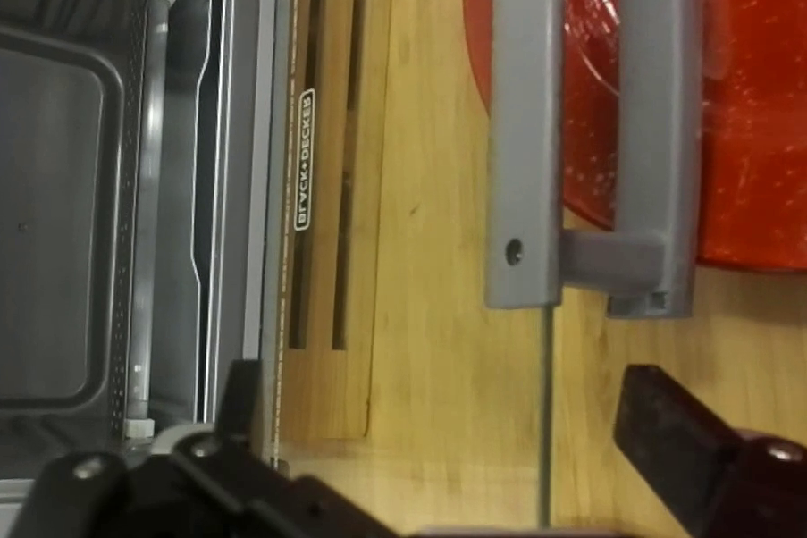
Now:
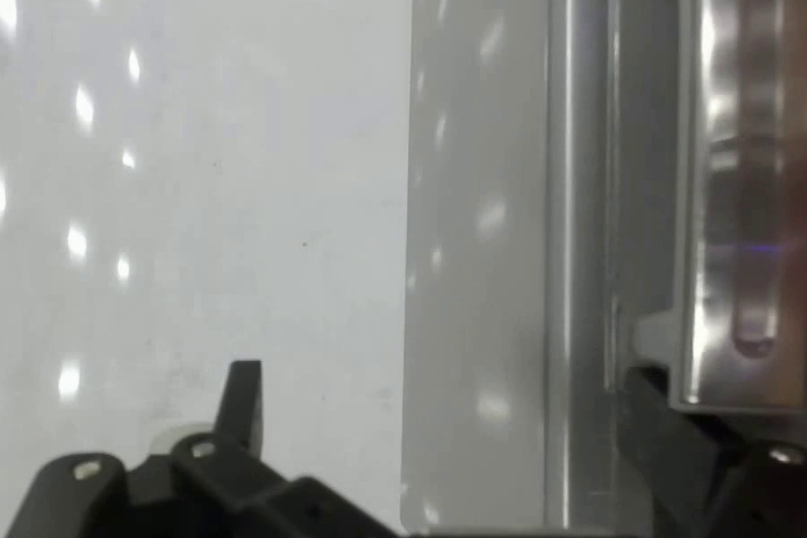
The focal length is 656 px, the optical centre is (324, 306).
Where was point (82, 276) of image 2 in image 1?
out of view
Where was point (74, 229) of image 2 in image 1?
out of view
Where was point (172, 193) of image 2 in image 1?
out of view
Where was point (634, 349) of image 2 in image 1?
moved
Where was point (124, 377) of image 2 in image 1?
out of view
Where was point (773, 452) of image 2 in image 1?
on the gripper
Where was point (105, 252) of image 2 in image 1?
out of view
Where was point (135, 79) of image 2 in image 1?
out of view
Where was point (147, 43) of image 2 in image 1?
out of view
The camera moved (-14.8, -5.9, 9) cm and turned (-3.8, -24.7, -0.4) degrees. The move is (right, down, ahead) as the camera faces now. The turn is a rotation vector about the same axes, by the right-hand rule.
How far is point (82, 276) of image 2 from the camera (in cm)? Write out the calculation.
In image 1: out of view, so can't triangulate
Estimated depth ~ 63.7 cm
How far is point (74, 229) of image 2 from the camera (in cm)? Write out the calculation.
In image 1: out of view, so can't triangulate
Estimated depth ~ 63.9 cm
